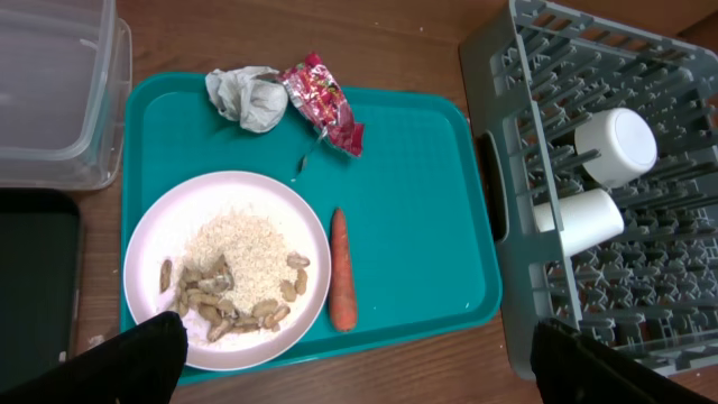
For someone facing the lens head-on, which arm, right or left, could reach the white tissue without crossing their body?
right
To back away from the white tissue, should the gripper move toward the right or left side of the image?
right
